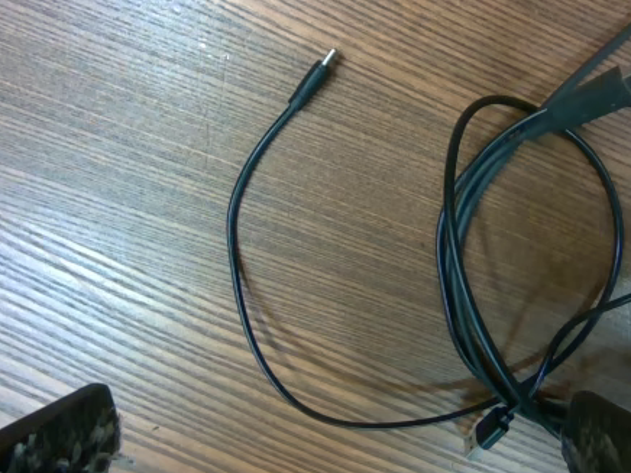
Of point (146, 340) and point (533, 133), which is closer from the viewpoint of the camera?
point (533, 133)

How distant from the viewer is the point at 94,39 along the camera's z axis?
20.0cm

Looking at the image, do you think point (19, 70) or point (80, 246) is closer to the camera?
point (19, 70)

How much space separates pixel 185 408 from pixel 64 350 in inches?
2.69

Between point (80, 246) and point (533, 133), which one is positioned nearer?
point (533, 133)

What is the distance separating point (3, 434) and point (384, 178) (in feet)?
0.55

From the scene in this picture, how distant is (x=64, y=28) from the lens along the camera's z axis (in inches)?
7.88

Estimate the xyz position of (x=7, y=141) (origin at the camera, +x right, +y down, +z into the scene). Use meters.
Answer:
(-0.135, -0.042, 0.216)

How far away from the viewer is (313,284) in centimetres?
22.5

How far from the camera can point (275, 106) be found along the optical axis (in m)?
0.20

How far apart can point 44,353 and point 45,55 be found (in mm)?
146

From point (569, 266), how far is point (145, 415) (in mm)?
230

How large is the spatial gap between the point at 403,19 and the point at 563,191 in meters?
0.10

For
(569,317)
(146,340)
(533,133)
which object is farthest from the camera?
(146,340)

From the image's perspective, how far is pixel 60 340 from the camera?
245 millimetres

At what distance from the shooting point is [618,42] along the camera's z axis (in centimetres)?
18.3

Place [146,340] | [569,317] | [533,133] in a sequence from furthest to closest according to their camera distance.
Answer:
1. [146,340]
2. [569,317]
3. [533,133]

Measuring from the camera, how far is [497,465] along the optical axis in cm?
24.8

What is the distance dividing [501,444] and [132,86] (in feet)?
0.83

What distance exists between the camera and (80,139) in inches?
8.40

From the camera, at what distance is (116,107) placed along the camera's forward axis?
0.21m

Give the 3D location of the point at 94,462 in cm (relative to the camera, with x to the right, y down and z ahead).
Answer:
(-4.1, 4.2, 8.9)

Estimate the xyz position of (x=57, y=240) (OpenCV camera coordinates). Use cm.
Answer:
(-12.1, 0.2, 22.8)
